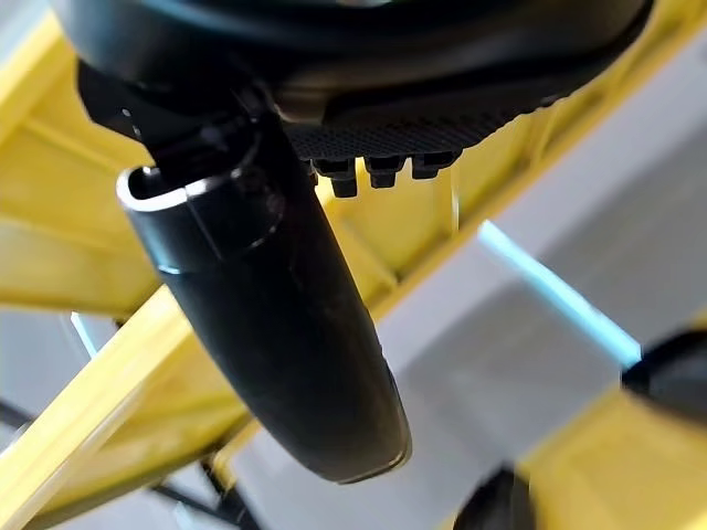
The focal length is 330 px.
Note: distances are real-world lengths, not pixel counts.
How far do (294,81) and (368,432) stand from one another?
0.250 ft

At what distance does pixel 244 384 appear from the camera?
6.9cm

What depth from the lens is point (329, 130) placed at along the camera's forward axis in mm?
63

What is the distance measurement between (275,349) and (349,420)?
0.090 feet

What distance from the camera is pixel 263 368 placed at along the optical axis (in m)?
0.066

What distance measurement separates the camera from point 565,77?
0.054m

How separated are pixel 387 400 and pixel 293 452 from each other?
0.088 ft

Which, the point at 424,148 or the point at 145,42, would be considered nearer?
the point at 145,42

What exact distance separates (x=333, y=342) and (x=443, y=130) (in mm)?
47

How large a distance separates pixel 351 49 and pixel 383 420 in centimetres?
7.8

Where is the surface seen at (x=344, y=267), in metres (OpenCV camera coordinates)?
(-0.002, -0.002, 0.069)

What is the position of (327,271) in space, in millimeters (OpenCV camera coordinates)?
(-5, -1, 64)

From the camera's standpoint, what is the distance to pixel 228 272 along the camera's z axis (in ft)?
0.185

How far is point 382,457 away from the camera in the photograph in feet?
0.298

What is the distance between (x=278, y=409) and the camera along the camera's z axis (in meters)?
0.072

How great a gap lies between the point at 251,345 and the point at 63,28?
0.056 meters

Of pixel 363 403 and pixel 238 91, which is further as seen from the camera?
pixel 363 403

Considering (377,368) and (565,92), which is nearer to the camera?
(565,92)

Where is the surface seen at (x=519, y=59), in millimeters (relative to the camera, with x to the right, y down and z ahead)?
(25, -33, 51)

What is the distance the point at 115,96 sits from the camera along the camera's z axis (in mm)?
50

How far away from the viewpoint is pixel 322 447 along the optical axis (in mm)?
80
